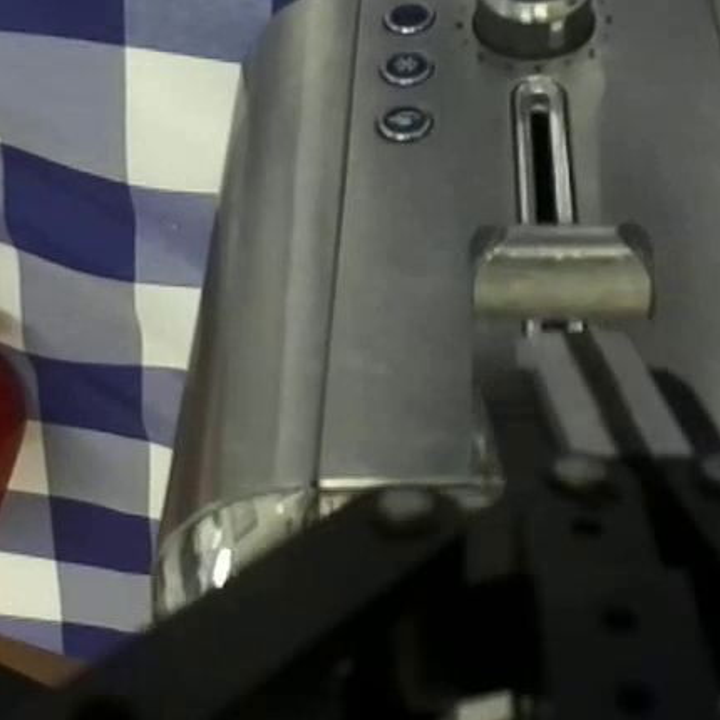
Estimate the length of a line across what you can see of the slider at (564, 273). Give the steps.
Real span ≈ 2.7 cm
Opposite edges: (474, 273), (648, 273)
Span in the image = 648 − 474 = 174 px
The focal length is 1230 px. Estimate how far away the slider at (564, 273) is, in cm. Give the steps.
Distance from the camera = focal length × real span / span in the image = 1230 × 2.7 / 174 = 19.1 cm
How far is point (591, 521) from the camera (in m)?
0.12
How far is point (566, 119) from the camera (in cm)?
24.9
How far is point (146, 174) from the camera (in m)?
0.37
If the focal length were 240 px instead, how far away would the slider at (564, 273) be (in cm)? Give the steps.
Distance from the camera = focal length × real span / span in the image = 240 × 2.7 / 174 = 3.7 cm
